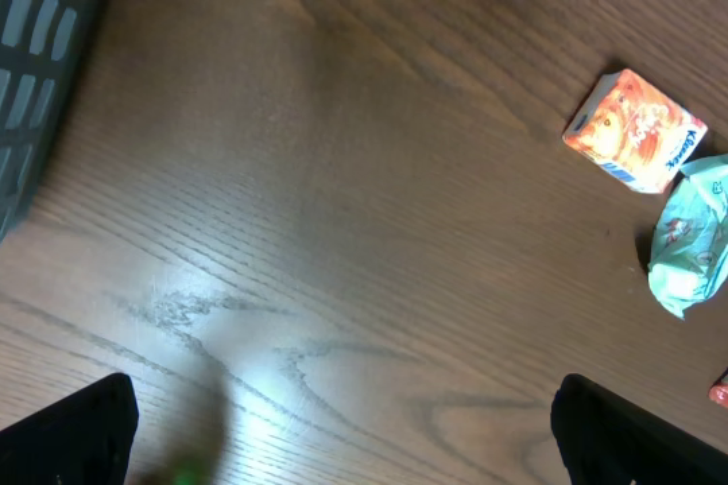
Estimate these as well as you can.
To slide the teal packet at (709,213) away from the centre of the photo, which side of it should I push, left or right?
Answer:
Left
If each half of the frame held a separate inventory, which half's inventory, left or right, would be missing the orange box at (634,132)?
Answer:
Left
